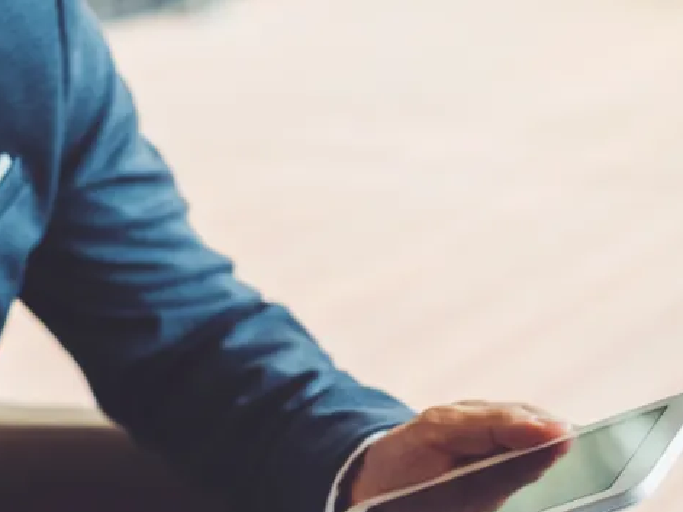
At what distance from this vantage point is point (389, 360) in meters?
3.90

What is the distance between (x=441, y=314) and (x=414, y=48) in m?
3.31

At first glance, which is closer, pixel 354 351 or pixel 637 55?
pixel 354 351

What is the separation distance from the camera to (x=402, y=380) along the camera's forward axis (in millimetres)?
3770

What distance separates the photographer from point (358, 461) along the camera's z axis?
1.31 m

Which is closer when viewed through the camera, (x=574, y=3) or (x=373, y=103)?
(x=373, y=103)

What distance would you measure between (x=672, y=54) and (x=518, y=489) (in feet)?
21.0

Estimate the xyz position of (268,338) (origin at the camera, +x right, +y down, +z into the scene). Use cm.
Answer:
(-6, 7, 146)

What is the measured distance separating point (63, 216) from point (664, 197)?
397cm

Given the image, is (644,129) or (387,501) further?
(644,129)

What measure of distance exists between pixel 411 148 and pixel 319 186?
57 cm

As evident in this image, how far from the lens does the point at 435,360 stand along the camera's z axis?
3910 mm

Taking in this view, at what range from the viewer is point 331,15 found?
322 inches

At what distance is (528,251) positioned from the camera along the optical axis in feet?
15.6

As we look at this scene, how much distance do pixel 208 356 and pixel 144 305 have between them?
0.07m

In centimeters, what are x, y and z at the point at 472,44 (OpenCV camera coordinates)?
(55, -91, 753)

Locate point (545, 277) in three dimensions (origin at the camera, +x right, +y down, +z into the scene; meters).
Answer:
(0.52, 0.06, 4.55)

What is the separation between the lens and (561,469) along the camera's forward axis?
1.12m

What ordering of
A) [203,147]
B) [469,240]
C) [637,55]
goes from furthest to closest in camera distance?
[637,55], [203,147], [469,240]

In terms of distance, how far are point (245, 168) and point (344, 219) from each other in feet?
1.94

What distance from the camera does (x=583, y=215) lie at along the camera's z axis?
5047 mm

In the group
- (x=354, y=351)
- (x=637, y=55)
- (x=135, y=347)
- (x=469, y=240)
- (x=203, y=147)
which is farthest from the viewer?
(x=637, y=55)

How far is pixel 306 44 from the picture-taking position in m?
7.48
